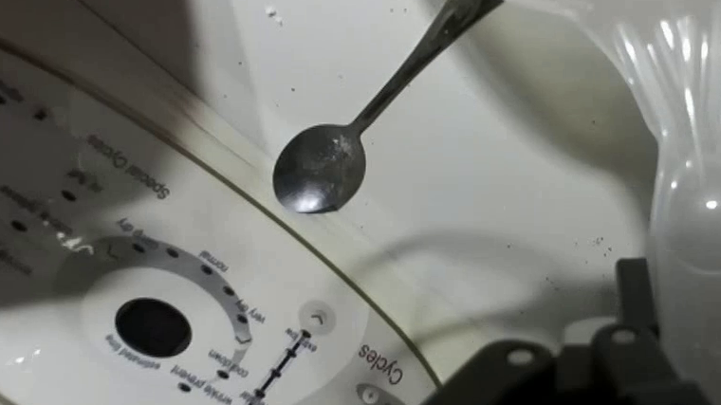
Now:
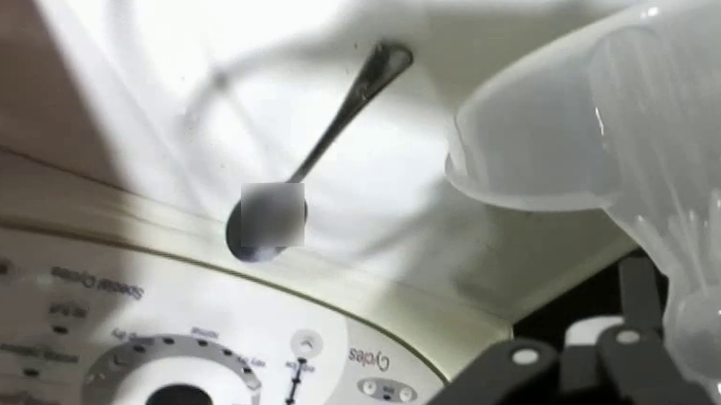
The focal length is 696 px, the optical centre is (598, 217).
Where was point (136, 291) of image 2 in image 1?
[161, 190]
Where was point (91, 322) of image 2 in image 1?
[102, 201]
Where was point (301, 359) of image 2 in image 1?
[305, 332]
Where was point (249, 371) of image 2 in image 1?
[244, 321]
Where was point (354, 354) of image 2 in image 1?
[365, 351]
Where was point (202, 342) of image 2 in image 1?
[207, 270]
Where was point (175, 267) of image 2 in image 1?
[211, 183]
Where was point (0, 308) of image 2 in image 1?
[22, 151]
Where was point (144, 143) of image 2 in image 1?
[225, 41]
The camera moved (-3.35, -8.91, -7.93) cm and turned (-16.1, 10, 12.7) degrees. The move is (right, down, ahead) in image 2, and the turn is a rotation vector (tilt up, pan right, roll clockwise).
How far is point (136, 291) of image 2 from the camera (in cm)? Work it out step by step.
Match in image 1: (161, 190)
Lens distortion: small
Without the rotation = (161, 190) rotated by (16.1, -10, -12.7) degrees = (-69, 102)
Shift in x = -69 - 136 = -205 px
Pixels from centre = -69 - 598 = -667 px
Depth = (focal length * move right - pixels from centre * move ahead) / shift = (696 * (-3.35) - (-667) * (-7.93)) / (-205) = (-2331.6 - 5289.31) / (-205) = -7620.91 / (-205) = 37.2 cm
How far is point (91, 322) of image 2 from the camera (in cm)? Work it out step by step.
Match in image 1: (102, 201)
Lens distortion: small
Without the rotation = (102, 201) rotated by (16.1, -10, -12.7) degrees = (-139, 130)
Shift in x = -139 - 91 = -230 px
Pixels from centre = -139 - 598 = -737 px
Depth = (focal length * move right - pixels from centre * move ahead) / shift = (696 * (-3.35) - (-737) * (-7.93)) / (-230) = (-2331.6 - 5844.41) / (-230) = -8176.01 / (-230) = 35.5 cm
